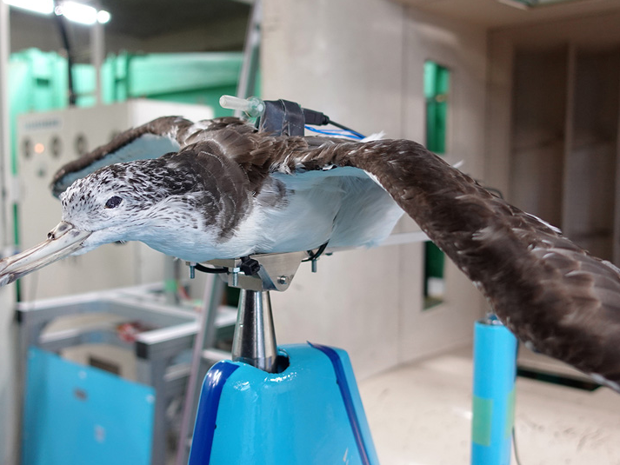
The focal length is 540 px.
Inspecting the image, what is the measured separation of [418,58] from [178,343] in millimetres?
1198

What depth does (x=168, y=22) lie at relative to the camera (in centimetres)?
493

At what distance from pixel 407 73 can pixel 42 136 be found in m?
1.83

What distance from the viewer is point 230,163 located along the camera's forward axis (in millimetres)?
527

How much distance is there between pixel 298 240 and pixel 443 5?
1.46 metres

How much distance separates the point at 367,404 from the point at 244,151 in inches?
46.1

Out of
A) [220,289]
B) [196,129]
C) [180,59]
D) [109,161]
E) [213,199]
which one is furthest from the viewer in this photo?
[180,59]

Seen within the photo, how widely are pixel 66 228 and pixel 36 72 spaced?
4813 mm

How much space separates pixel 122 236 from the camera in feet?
1.56

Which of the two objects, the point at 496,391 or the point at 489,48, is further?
the point at 489,48

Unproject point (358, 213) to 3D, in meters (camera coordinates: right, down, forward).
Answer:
(0.06, -0.02, 0.64)

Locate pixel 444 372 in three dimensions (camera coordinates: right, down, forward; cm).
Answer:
(45, 47, 180)

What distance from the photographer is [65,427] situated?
1.69 meters

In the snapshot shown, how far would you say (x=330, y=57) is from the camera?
1.42 m

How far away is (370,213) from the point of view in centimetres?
64

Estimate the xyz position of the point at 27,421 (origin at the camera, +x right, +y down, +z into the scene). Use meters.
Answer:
(-0.97, 0.65, 1.82)

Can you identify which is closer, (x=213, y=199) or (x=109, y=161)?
(x=213, y=199)

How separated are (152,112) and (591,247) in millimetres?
2011

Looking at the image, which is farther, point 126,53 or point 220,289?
point 126,53

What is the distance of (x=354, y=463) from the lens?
1.99 feet

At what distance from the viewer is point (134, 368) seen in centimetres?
230

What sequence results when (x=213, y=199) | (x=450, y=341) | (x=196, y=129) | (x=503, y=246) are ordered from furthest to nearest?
1. (x=450, y=341)
2. (x=196, y=129)
3. (x=213, y=199)
4. (x=503, y=246)

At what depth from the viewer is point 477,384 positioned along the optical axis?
31.4 inches
